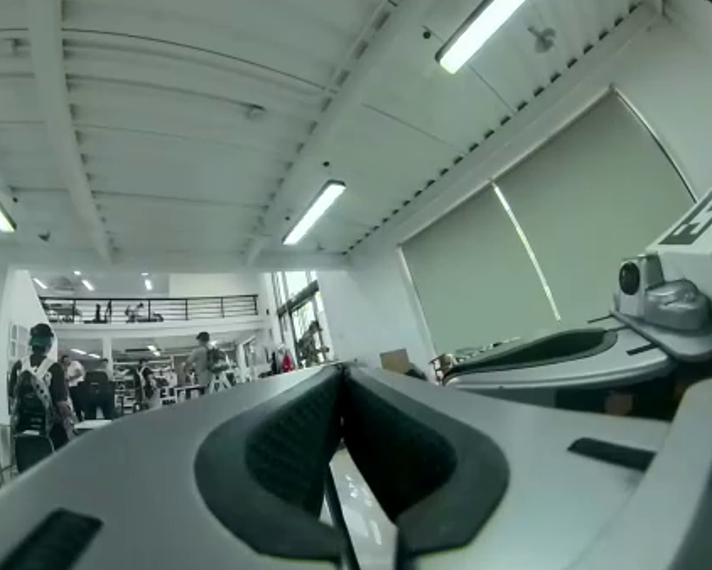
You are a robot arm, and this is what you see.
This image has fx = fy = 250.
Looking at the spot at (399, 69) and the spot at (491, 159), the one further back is the spot at (491, 159).
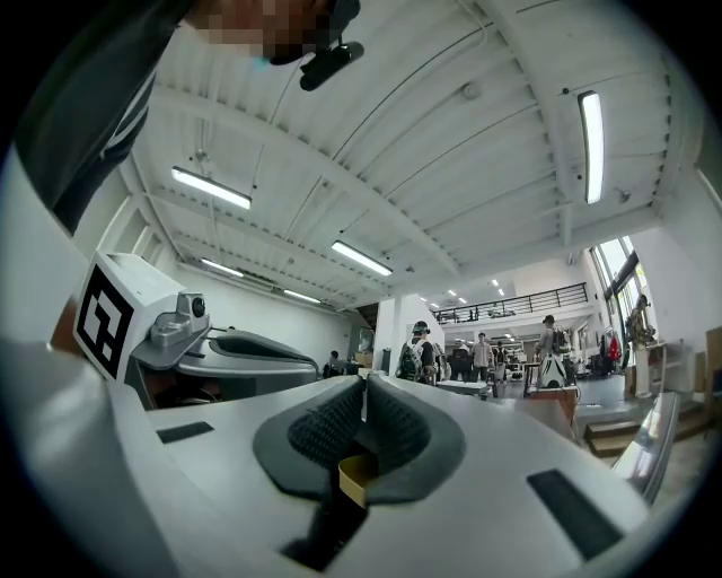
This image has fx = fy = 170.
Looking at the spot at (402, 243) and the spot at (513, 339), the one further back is the spot at (513, 339).
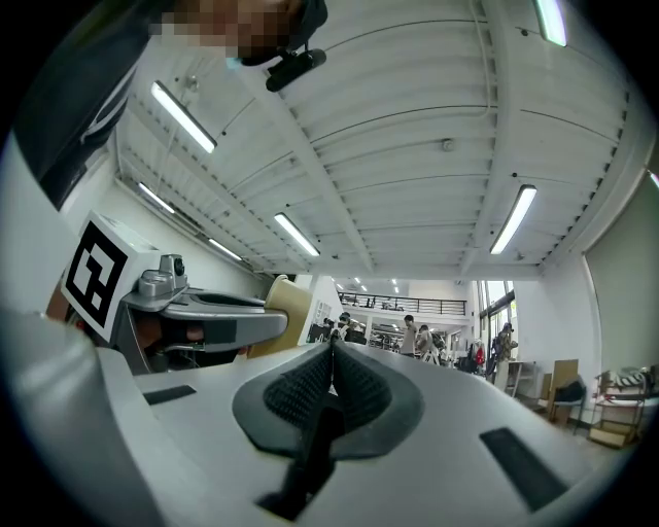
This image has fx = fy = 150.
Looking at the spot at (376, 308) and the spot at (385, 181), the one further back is the spot at (376, 308).
